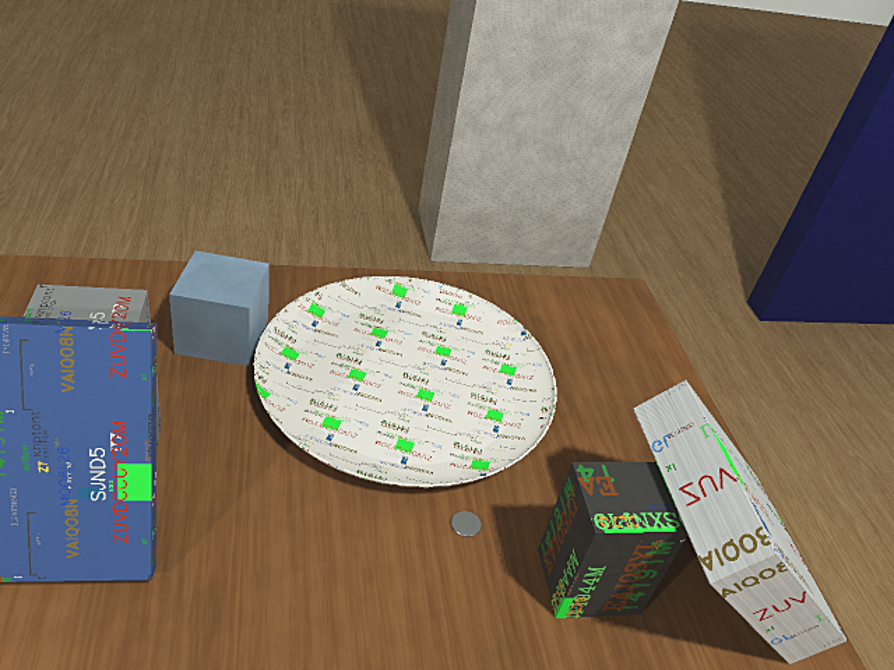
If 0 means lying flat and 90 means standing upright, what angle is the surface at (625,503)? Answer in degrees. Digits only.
0
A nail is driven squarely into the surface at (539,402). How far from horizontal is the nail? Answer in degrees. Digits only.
68
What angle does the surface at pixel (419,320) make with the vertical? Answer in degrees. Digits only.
90
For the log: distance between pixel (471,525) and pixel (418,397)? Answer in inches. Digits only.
5
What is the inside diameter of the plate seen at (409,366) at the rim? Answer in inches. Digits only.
9
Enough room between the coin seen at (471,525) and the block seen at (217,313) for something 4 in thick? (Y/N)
Y
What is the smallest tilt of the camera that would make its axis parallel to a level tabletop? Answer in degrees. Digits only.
39
